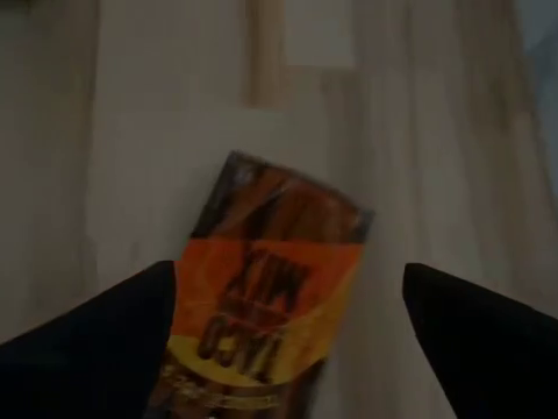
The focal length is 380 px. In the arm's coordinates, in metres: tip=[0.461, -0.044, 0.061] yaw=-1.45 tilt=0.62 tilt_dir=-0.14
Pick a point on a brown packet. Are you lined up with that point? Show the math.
Brown packet: pixel (267, 263)
Spot straight below the gripper: (260, 284)
Gap right in the picture: about 0.003 m
Gap up in the picture: about 0.009 m
Picture right, in the arm's axes = (cos(yaw), sin(yaw)) = (cos(-1.45), sin(-1.45)) = (0.121, -0.993)
Picture up, in the arm's axes = (-sin(yaw), cos(yaw)) = (0.993, 0.121)
Move = gap right * picture right + gap up * picture up = 0.003 * (0.121, -0.993) + 0.009 * (0.993, 0.121) = (0.009, -0.002) m
New position = tip + move = (0.461, -0.044) + (0.009, -0.002) = (0.470, -0.046) m
Distance to move = sqrt(0.009^2 + (-0.002)^2) = 0.009 m
Lined up (within 0.02 m)? 0.009 < 0.02, so yes
